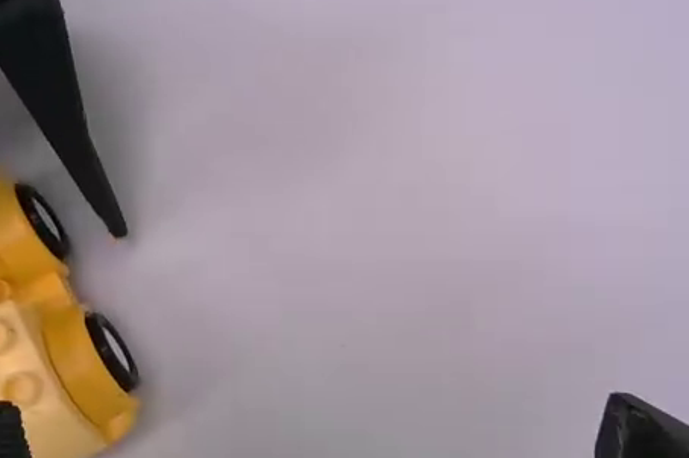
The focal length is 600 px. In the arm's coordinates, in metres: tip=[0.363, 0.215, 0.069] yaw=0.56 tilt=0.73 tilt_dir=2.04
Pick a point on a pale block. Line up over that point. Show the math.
Pale block: pixel (0, 375)
Spot straight below the gripper: (284, 406)
Offset right in the image ≈ -0.076 m
Offset up in the image ≈ 0.010 m
Image right, in the arm's axes = (cos(yaw), sin(yaw)) = (cos(0.56), sin(0.56)) = (0.847, 0.531)
Image up, in the arm's axes = (-sin(yaw), cos(yaw)) = (-0.531, 0.847)
Move = offset right · image right + offset up · image up = -0.076 · (0.847, 0.531) + 0.010 · (-0.531, 0.847) = (-0.070, -0.032) m
Target = tip + move = (0.363, 0.215) + (-0.070, -0.032) = (0.293, 0.183) m
Distance to move = √((-0.070)² + (-0.032)²) = 0.077 m
Lined up before moving (within 0.02 m)? 0.077 ≥ 0.02, so no
